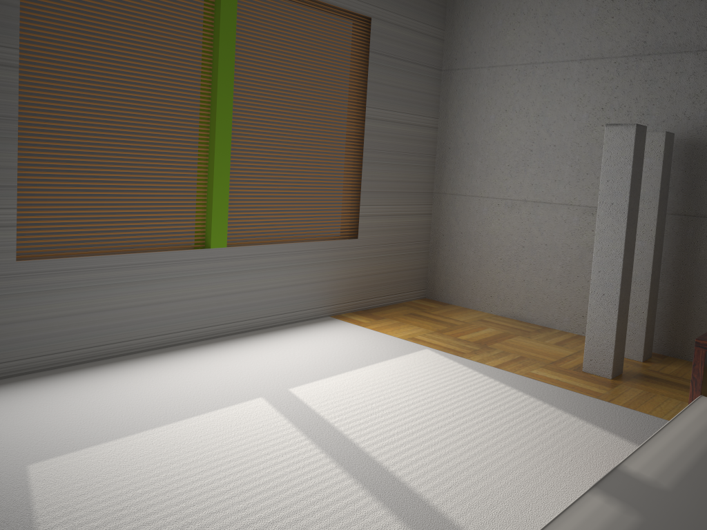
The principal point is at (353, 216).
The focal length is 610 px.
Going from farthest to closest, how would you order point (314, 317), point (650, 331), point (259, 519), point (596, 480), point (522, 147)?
point (522, 147) > point (314, 317) > point (650, 331) > point (596, 480) > point (259, 519)

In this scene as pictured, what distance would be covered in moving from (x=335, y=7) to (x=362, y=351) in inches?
115

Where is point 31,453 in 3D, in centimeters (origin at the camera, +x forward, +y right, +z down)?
(262, -138, 102)

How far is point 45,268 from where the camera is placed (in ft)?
11.6

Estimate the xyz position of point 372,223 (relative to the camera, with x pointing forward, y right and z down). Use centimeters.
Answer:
(556, 17, 6)

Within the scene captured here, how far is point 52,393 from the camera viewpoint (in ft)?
10.7

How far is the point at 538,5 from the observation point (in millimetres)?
5374

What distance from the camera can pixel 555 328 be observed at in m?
5.32

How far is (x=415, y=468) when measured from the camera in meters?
2.69

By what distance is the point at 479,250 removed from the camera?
5829 millimetres

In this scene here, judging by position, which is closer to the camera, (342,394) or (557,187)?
(342,394)

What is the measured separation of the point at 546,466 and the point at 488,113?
3652 millimetres

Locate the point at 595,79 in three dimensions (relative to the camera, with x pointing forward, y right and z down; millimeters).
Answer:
(5040, 1998, -1133)

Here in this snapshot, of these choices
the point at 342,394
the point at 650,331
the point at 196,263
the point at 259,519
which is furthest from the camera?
the point at 650,331

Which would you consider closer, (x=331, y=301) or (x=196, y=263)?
(x=196, y=263)

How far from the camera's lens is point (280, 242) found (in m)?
5.09

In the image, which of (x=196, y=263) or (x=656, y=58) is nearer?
(x=196, y=263)

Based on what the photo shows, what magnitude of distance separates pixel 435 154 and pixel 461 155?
0.31 m

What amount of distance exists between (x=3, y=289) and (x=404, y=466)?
2376 millimetres

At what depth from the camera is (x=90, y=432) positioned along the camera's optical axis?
2.85 metres

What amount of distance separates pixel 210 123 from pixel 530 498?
3095 mm

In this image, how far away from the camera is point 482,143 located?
5790 millimetres

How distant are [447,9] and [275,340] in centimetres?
366
